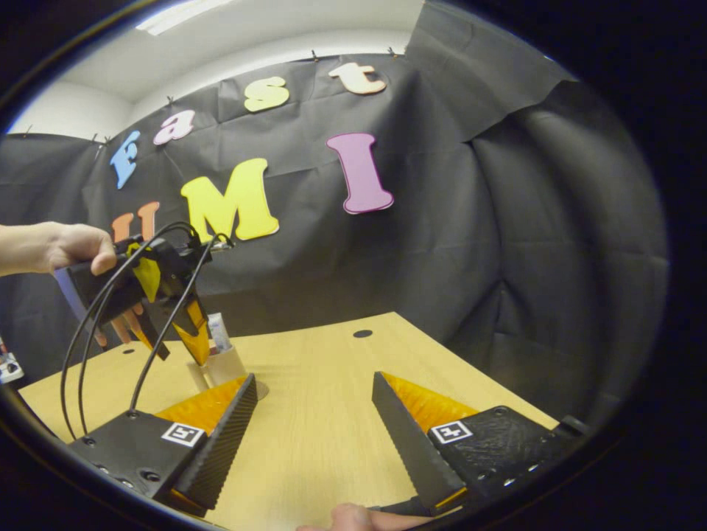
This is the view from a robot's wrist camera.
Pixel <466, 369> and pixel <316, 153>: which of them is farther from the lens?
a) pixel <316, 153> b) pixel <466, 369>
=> a
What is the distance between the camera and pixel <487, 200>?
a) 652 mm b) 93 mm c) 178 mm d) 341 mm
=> a
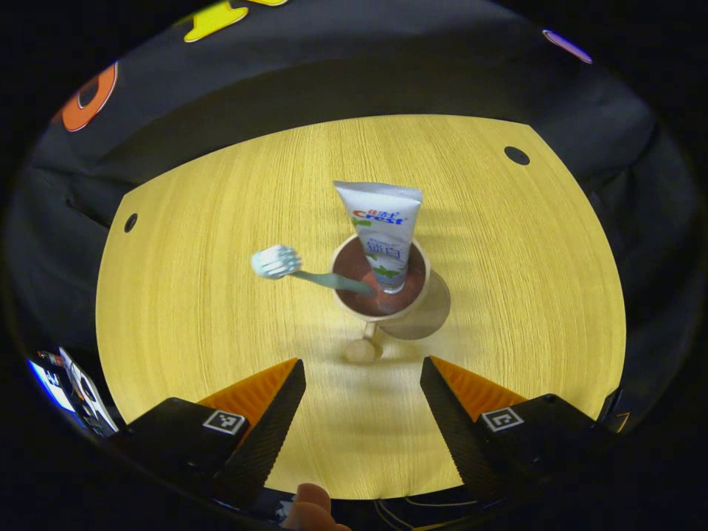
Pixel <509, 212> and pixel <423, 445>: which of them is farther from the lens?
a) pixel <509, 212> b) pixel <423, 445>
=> a
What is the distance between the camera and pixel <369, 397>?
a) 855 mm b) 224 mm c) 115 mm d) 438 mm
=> b
